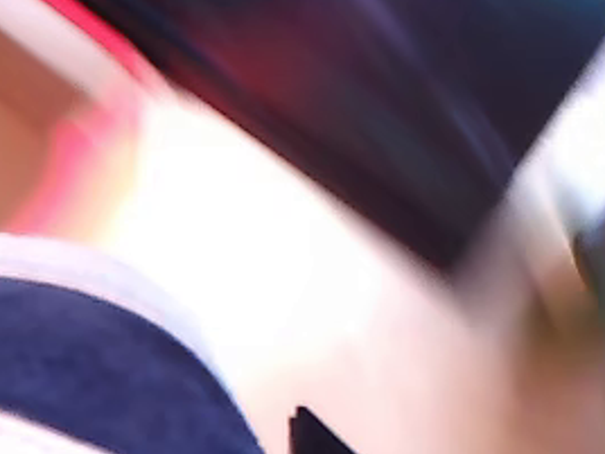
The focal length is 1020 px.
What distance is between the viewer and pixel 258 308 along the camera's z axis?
0.447 m

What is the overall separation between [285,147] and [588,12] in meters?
0.125

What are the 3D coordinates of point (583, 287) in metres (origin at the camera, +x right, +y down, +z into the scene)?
(0.113, 0.025, 0.428)

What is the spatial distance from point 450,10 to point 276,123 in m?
0.088

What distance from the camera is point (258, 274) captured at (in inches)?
17.87

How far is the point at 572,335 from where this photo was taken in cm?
46.1

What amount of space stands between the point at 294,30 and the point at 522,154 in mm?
77

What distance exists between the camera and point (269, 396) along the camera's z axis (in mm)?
431

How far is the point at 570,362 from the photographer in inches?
18.23

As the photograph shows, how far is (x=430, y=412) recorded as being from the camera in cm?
44.1

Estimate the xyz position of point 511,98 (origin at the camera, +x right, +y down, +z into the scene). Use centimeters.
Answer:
(5.6, -3.5, 28.4)

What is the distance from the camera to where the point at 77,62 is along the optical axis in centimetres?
37.0

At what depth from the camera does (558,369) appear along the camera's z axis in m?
0.460

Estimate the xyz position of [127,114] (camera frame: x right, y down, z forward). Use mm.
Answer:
(-62, -40, 361)

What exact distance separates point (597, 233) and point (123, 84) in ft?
0.628

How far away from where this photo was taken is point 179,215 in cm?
46.0

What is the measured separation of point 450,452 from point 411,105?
0.607 feet
